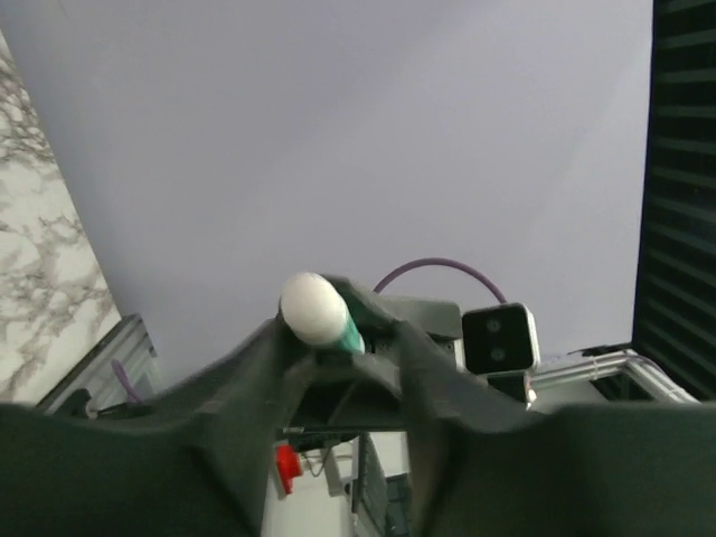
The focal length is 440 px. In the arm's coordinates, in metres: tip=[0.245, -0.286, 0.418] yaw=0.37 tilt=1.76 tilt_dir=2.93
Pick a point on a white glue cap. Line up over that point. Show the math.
White glue cap: pixel (314, 310)
Spot straight below the gripper: (341, 329)
Error right in the image: about -0.007 m
Error up in the image: about -0.023 m (as if seen from straight overhead; perspective puts the point's pixel above the landing spot)
Image right, in the arm's axes = (cos(yaw), sin(yaw)) = (cos(0.37), sin(0.37)) = (0.932, 0.362)
Image up, in the arm's axes = (-sin(yaw), cos(yaw)) = (-0.362, 0.932)
Move = error right * image right + error up * image up = -0.007 * (0.932, 0.362) + (-0.023) * (-0.362, 0.932) = (0.002, -0.024) m
Target = tip + move = (0.245, -0.286) + (0.002, -0.024) = (0.247, -0.310) m
Distance to move = sqrt(0.002^2 + (-0.024)^2) = 0.024 m
Lined up before the move (within 0.02 m)? 0.024 >= 0.02, so no
